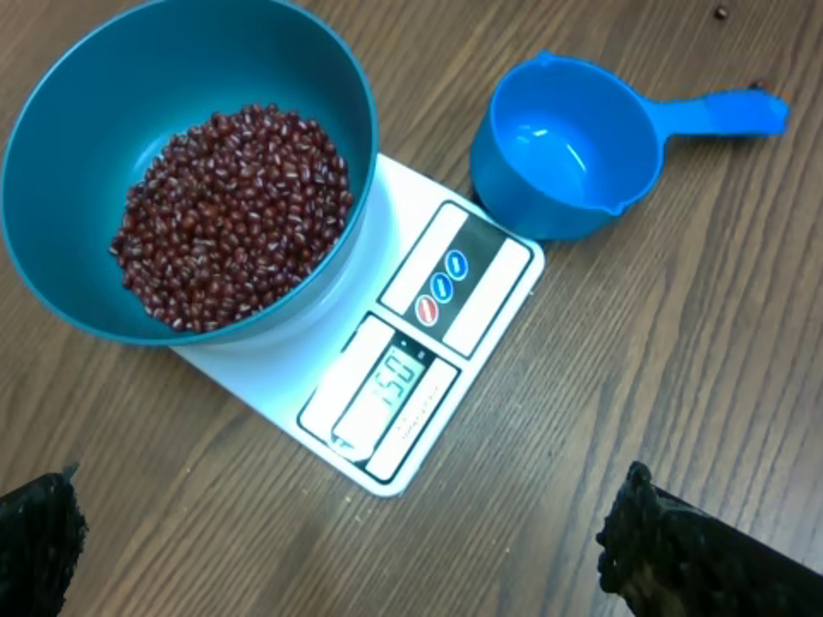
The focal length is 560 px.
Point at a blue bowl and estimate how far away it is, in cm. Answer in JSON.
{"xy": [189, 59], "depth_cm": 28.2}
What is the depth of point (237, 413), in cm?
30.1
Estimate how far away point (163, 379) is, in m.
0.313
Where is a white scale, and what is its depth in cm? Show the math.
Pixel: (357, 376)
Endpoints: (282, 430), (451, 193)
Apparent size = sqrt((451 - 282)^2 + (430 - 193)^2) = 291 px
True size ≈ 15.1 cm
Distance from the camera = focal length * true size / apparent size = 560 * 15.1 / 291 = 29.1 cm
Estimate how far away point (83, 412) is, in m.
0.315
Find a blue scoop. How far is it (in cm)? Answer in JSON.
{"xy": [566, 156], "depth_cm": 30.4}
